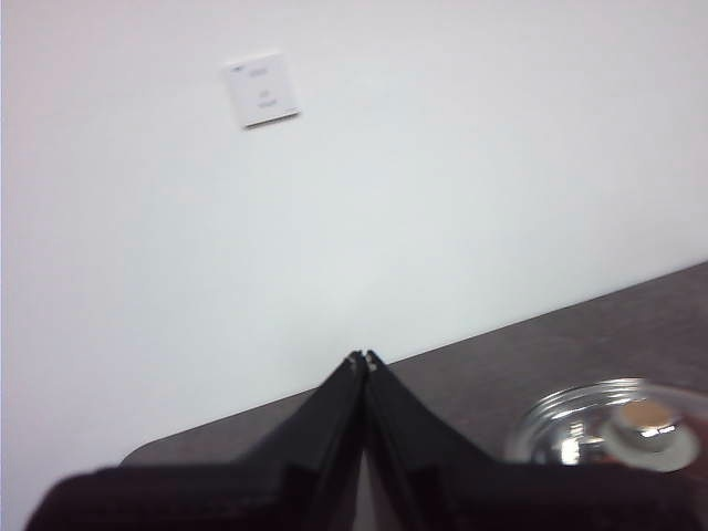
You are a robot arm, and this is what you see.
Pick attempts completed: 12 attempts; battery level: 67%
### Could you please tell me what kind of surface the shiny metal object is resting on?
A dark, flat tabletop or counter

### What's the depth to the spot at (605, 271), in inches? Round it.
40 in

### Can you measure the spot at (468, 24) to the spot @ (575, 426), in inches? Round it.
23 in

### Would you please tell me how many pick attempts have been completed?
So far, 12 pick attempts have been completed.

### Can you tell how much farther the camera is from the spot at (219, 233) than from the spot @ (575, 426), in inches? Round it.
10 in

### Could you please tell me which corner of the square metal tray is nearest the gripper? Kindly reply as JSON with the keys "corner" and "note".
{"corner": null, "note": "The metal tray is round, not square, so it has no corners."}

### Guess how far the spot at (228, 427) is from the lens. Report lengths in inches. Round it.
33 in

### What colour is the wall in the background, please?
White

